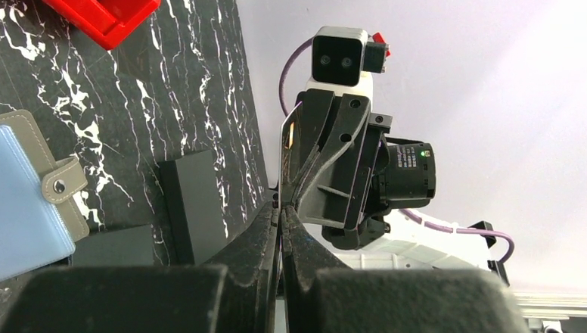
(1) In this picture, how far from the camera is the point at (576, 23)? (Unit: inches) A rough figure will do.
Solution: About 24 inches from the camera.
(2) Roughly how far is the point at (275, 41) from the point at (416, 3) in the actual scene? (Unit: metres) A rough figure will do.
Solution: Somewhere around 0.31 metres.
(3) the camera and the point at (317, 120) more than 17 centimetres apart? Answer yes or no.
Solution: yes
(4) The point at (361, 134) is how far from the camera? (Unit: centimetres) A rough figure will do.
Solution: It's about 25 centimetres away.
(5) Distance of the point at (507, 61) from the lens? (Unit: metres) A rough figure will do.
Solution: Roughly 0.65 metres from the viewpoint.
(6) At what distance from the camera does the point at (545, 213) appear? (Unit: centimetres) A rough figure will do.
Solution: The camera is 73 centimetres from the point at (545, 213).
